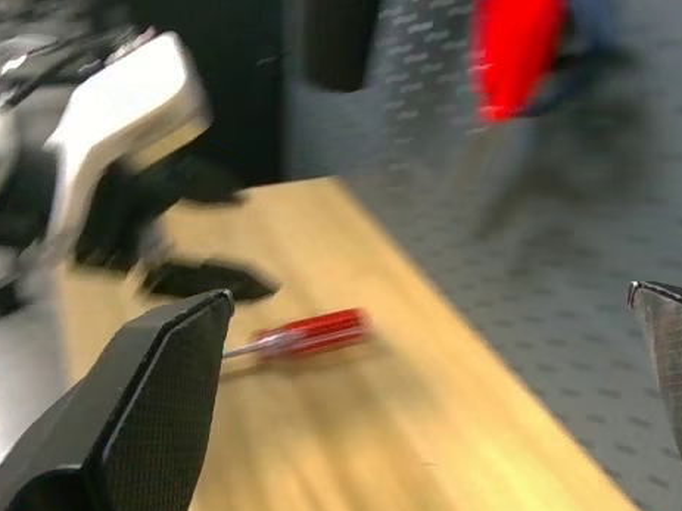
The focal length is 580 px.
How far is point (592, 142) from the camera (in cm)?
31.2
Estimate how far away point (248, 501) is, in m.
0.329
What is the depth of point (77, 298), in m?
0.453
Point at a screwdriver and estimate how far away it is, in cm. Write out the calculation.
Position in the image: (335, 330)
Opposite edges: (290, 322), (298, 356)
Apparent size = sqrt((298 - 290)^2 + (356 - 322)^2) = 35 px
Real size ≈ 2.6 cm
Depth = focal length * real size / apparent size = 580 * 2.6 / 35 = 43.1 cm
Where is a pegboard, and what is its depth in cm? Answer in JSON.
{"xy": [645, 183], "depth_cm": 28.9}
